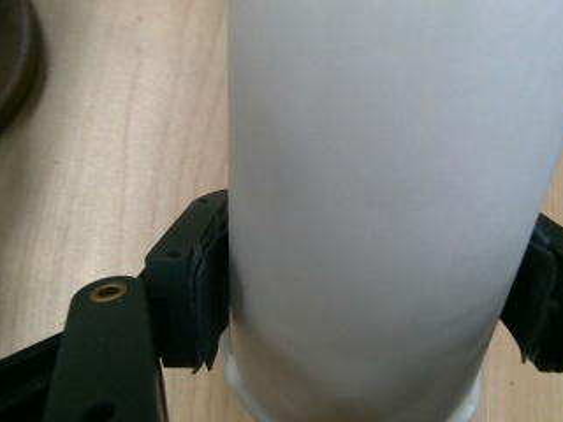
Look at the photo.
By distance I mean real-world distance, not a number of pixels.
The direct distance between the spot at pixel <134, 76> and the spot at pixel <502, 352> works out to 7.7 inches.
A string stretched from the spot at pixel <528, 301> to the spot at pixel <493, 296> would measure 0.5 inches.
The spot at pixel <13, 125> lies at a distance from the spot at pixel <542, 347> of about 6.8 inches.
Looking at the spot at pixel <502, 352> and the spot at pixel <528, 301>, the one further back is the spot at pixel <502, 352>.
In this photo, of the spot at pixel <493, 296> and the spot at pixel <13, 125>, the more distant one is the spot at pixel <13, 125>.
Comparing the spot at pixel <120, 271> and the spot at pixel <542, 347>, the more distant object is the spot at pixel <120, 271>.
